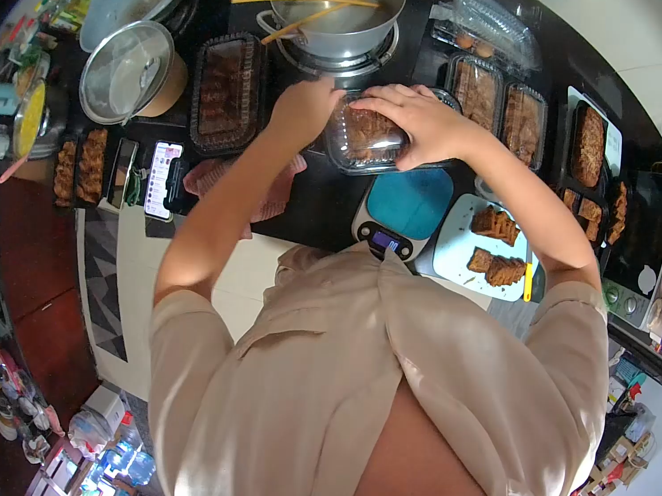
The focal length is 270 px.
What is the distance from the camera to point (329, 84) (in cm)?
31.8

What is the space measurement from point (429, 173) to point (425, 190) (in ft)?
0.111

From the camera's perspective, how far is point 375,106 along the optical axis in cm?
30.8

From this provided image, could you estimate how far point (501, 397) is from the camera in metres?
0.160

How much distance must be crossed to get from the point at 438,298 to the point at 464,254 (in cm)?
33.2

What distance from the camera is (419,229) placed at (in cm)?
50.1

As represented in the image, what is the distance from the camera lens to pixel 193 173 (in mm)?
454

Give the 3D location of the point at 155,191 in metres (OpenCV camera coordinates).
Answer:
(-0.379, -0.124, 0.494)

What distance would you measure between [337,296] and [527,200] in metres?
0.237

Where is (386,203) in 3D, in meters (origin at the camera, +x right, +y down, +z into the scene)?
(0.100, -0.081, 0.488)

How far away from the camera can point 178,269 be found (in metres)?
0.264

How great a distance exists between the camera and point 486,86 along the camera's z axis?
415 millimetres

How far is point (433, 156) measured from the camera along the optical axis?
30.9 centimetres

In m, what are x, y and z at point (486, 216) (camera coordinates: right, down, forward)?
(0.308, -0.066, 0.481)

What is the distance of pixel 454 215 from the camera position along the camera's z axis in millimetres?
510

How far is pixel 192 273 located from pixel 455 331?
10.64 inches

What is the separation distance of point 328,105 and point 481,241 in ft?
1.371

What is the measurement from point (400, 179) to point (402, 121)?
0.166m
